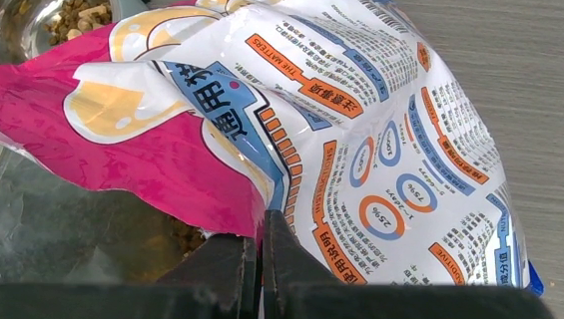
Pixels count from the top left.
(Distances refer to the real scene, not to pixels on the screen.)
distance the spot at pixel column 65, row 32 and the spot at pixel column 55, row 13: about 30 millimeters
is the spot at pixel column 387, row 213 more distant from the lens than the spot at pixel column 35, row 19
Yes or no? no
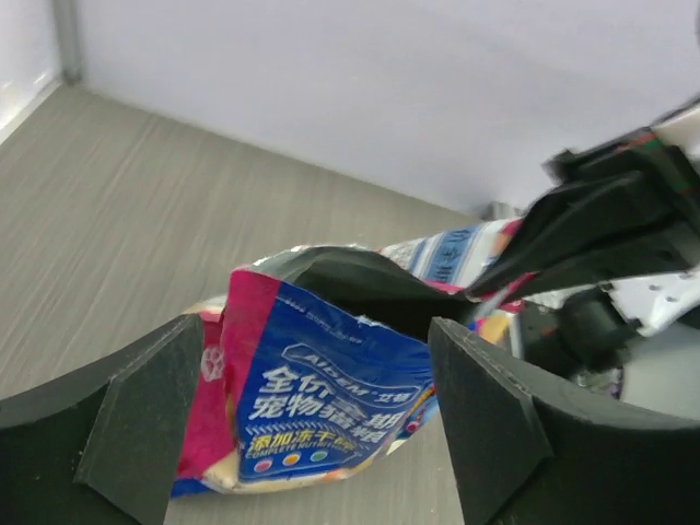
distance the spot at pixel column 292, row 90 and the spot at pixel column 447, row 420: about 672 millimeters
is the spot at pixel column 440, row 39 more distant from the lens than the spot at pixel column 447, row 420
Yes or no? yes
